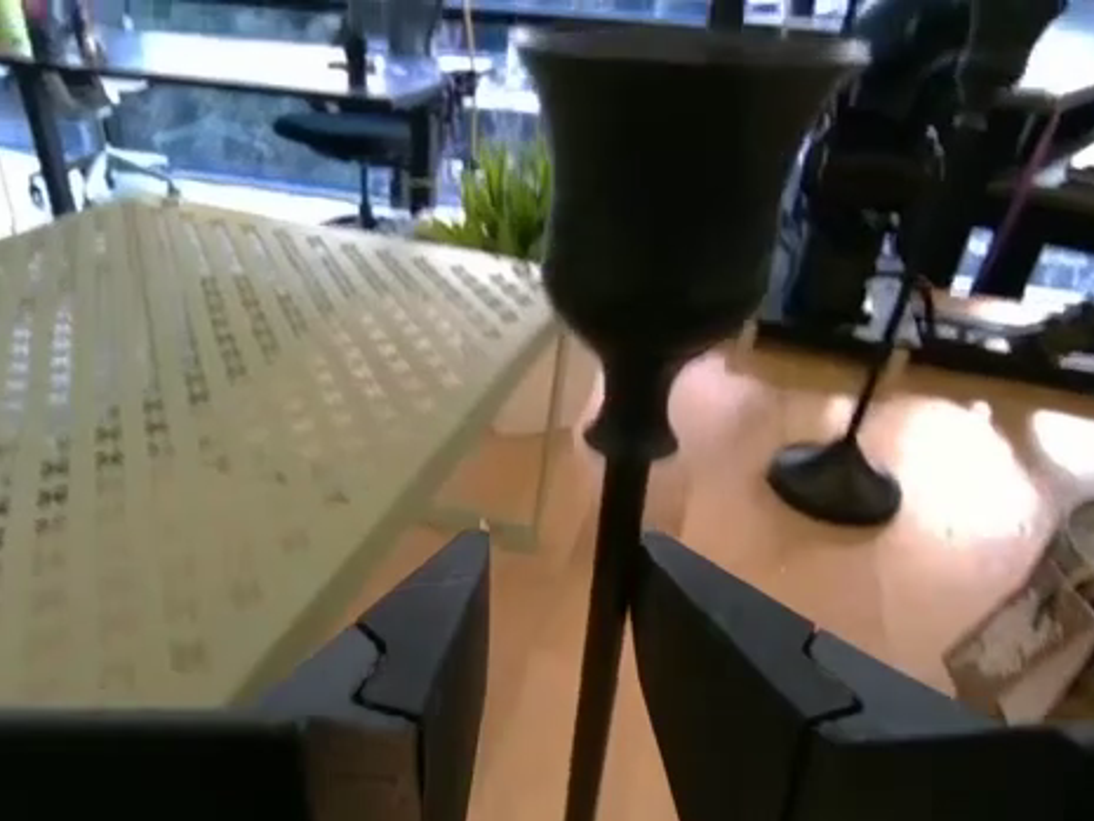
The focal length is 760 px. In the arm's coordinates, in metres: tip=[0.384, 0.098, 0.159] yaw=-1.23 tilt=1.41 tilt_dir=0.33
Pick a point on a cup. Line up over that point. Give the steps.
Cup: at (681, 147)
Spot straight below the gripper: (557, 564)
Error right in the picture ~ 0.005 m
Error up in the picture ~ -0.009 m (as if seen from straight overhead; perspective puts the point's pixel above the landing spot)
Picture right, in the arm's axes = (cos(yaw), sin(yaw)) = (cos(-1.23), sin(-1.23)) = (0.334, -0.942)
Picture up, in the arm's axes = (-sin(yaw), cos(yaw)) = (0.942, 0.334)
Move = error right * picture right + error up * picture up = 0.005 * (0.334, -0.942) + (-0.009) * (0.942, 0.334) = (-0.007, -0.008) m
Target = tip + move = (0.384, 0.098) + (-0.007, -0.008) = (0.377, 0.090) m
Distance to move = sqrt((-0.007)**2 + (-0.008)**2) = 0.011 m
Lined up before moving (within 0.02 m)? 0.011 < 0.02, so yes
